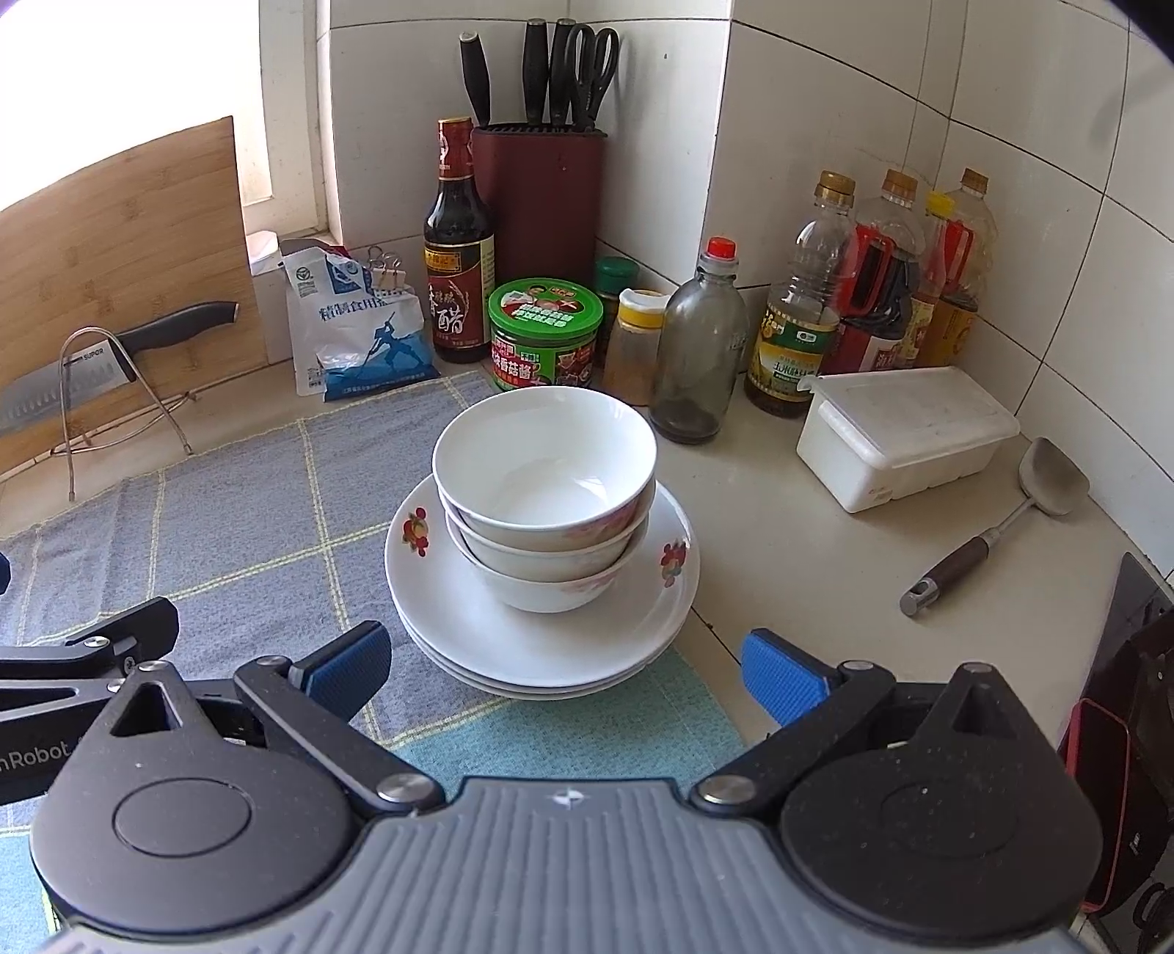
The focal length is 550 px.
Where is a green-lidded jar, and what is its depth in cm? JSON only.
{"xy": [544, 323], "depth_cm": 44.6}
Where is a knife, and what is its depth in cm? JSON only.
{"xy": [475, 71], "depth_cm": 37.0}
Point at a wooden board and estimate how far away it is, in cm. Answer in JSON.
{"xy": [136, 236], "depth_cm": 32.9}
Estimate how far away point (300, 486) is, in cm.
39.6
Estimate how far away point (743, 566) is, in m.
0.364
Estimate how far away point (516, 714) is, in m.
0.280
